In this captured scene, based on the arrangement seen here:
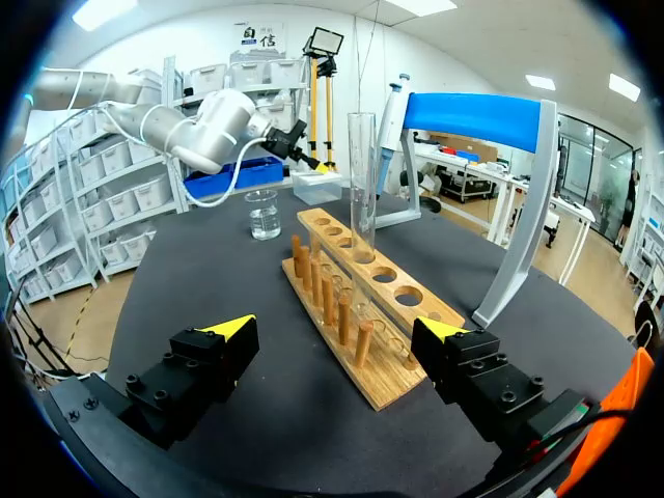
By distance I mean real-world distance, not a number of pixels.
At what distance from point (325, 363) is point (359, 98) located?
108.78 inches

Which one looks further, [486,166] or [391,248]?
[486,166]

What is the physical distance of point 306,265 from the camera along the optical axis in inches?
9.73

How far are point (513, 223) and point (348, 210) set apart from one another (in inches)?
113.44

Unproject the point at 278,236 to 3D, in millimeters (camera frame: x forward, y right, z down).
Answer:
(419, -113, -12)

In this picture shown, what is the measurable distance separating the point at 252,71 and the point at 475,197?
11.659 ft

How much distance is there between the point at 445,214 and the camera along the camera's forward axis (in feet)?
8.191

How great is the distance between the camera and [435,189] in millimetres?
2784

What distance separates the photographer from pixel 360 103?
2268mm

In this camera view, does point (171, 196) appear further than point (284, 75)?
Yes

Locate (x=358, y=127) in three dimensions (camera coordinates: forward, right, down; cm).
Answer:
(13.5, 1.5, -7.9)

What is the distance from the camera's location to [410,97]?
0.296m

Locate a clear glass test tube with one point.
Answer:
(361,187)

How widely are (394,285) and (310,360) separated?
0.112 metres

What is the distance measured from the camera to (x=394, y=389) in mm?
148

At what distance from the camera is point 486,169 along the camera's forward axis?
141.3 centimetres

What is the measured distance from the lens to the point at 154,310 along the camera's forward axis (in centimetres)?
22.8

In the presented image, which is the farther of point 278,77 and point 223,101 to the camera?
point 278,77
